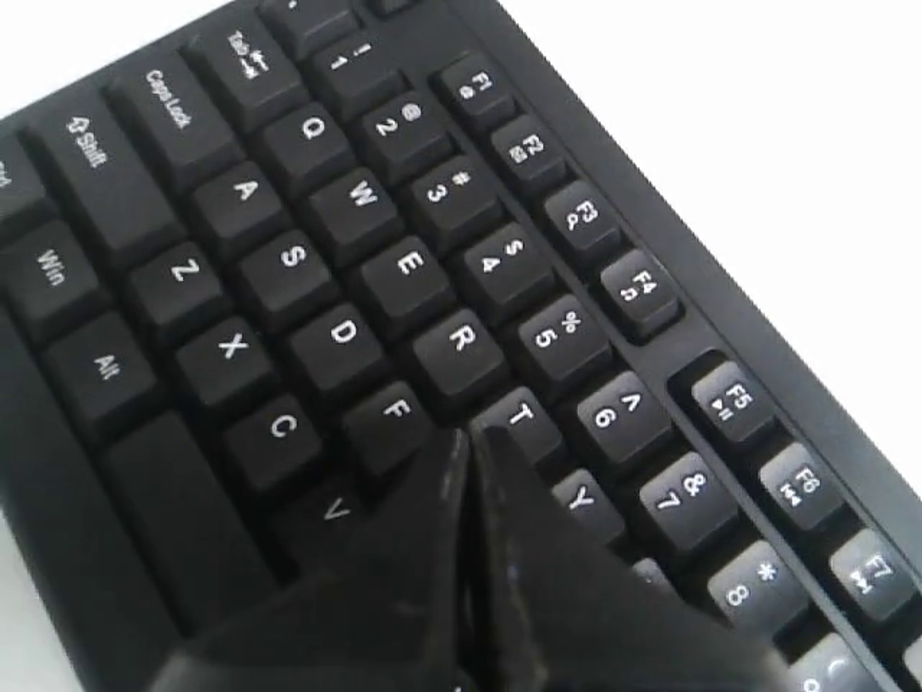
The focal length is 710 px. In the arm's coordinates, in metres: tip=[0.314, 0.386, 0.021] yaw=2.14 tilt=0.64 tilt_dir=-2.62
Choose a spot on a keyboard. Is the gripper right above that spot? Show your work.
Keyboard: pixel (319, 231)
Spot straight below the gripper: (464, 517)
Error right in the image ≈ -0.030 m
Error up in the image ≈ 0.056 m
Image right, in the arm's axes = (cos(yaw), sin(yaw)) = (cos(2.14), sin(2.14)) = (-0.539, 0.842)
Image up, in the arm's axes = (-sin(yaw), cos(yaw)) = (-0.842, -0.539)
Move = error right × image right + error up × image up = -0.030 × (-0.539, 0.842) + 0.056 × (-0.842, -0.539) = (-0.031, -0.055) m
New position = tip + move = (0.314, 0.386) + (-0.031, -0.055) = (0.283, 0.331) m
Length of the move = √((-0.031)² + (-0.055)²) = 0.063 m
Lined up (within 0.02 m)? 0.063 ≥ 0.02, so no
